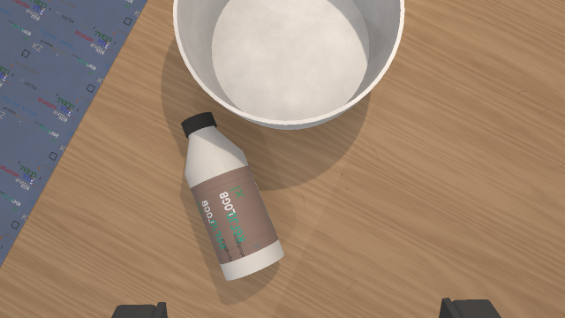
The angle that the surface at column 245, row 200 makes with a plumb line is 53°.
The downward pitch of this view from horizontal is 86°.
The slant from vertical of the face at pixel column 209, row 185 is 78°.
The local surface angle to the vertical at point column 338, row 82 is 90°.
